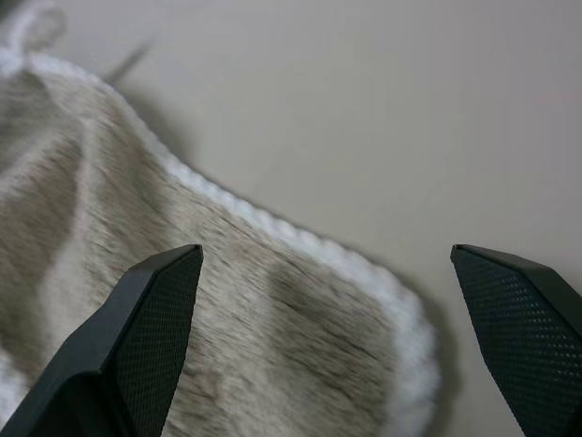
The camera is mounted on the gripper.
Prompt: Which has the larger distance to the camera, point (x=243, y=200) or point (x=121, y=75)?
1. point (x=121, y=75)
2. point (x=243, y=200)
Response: 1

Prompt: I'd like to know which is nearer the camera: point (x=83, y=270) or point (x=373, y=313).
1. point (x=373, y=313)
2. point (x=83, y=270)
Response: 1

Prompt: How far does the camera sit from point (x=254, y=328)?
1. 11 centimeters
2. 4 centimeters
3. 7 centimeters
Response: 1

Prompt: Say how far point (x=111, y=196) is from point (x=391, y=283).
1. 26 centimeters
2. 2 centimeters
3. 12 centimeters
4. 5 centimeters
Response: 3

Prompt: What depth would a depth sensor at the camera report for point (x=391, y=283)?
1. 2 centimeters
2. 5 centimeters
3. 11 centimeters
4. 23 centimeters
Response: 3

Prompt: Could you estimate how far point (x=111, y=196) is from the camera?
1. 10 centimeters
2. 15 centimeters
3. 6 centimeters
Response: 2

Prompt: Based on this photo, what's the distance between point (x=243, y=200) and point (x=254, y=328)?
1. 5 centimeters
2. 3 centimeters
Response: 1

